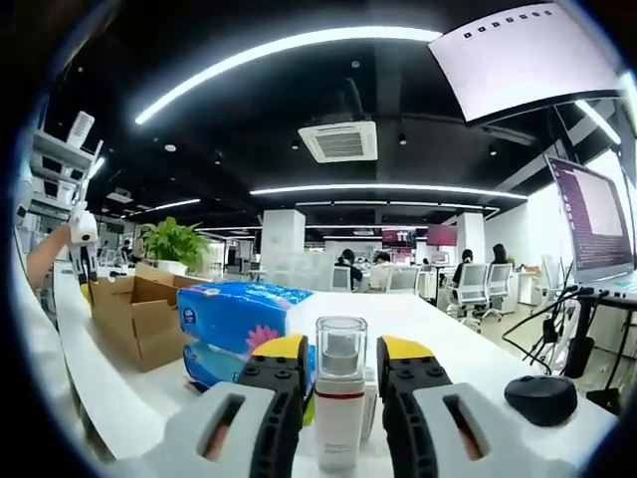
In camera coordinates, the bench near (468, 339) has a depth of 0.34 metres.
The potted plant near (175, 244) is at a depth of 0.75 metres.
Along the camera's viewing axis, the spot at (279, 101) is 2.06 metres out.
The spot at (247, 235) appears at a camera distance of 5.24 metres.
From where the picture was taken, the spot at (206, 85) is about 1.56 metres away.
Between the spot at (350, 155) and the spot at (302, 77), the one closer to the camera is the spot at (302, 77).
Going straight from the spot at (392, 88) to the spot at (302, 77) covers 1.03 metres.
Out of the spot at (392, 88) and the spot at (372, 276), the one further from the camera is the spot at (372, 276).
